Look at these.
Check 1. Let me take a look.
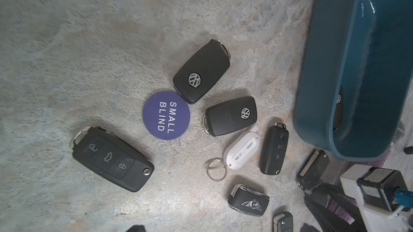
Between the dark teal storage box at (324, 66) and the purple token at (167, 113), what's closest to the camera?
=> The purple token.
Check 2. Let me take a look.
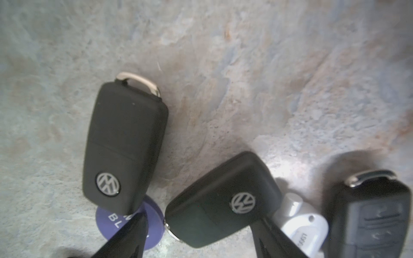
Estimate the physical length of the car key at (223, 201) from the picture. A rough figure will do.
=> 6 cm.
